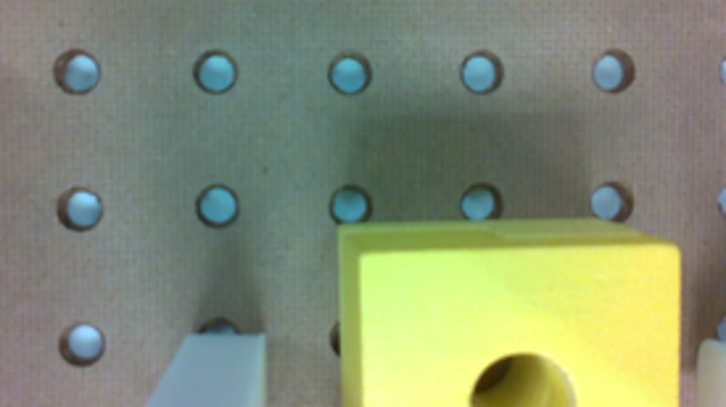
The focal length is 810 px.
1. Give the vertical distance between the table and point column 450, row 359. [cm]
About 3.0 centimeters
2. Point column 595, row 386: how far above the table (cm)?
About 3.0 centimeters
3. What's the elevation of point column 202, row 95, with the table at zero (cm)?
About 0.0 centimeters
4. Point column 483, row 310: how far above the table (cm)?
About 3.0 centimeters
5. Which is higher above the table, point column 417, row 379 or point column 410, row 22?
Point column 417, row 379
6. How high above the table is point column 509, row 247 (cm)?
About 2.9 centimeters
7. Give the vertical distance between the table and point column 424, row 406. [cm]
About 3.0 centimeters
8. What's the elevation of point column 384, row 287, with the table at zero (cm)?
About 3.0 centimeters
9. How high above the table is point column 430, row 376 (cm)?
About 3.0 centimeters
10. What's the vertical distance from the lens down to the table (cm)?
About 15.3 centimeters
